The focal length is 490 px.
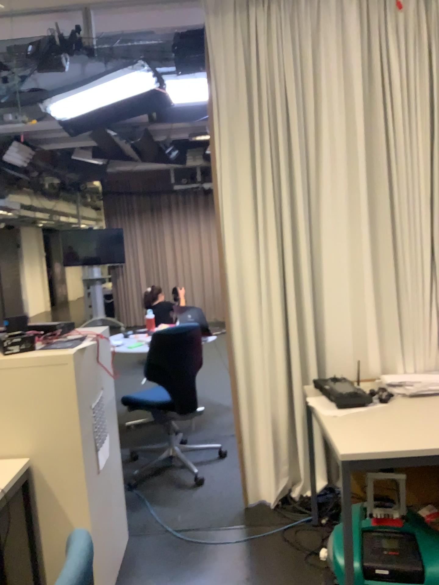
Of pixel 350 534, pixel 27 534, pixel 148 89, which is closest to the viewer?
pixel 350 534

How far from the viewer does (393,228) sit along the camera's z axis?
8.55 ft

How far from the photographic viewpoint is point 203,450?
3.47 m

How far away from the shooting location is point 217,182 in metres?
2.58

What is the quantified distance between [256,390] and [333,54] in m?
1.81

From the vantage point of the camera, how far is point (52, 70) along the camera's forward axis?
277 cm

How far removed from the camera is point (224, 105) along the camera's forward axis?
2531 millimetres

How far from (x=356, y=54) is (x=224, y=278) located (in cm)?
134

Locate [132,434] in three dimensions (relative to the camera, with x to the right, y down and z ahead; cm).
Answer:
(-67, 109, 374)

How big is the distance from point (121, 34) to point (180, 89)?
1802 millimetres

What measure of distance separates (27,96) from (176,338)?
1641mm

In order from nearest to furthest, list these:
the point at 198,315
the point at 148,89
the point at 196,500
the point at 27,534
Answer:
the point at 27,534 → the point at 196,500 → the point at 198,315 → the point at 148,89

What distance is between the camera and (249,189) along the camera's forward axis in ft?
8.45

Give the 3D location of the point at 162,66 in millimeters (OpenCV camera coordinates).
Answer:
(-324, -1254, 2736)

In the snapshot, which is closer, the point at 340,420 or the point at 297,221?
the point at 340,420

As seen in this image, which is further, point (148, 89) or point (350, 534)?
point (148, 89)

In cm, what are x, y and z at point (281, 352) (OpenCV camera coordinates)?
(33, 33, 266)

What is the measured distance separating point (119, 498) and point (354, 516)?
3.67 ft

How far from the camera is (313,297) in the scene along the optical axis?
104 inches

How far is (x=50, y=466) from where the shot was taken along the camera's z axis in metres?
1.90

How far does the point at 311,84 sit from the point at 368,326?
132cm

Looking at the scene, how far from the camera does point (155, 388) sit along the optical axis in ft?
10.5

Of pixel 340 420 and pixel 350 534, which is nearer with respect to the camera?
pixel 350 534
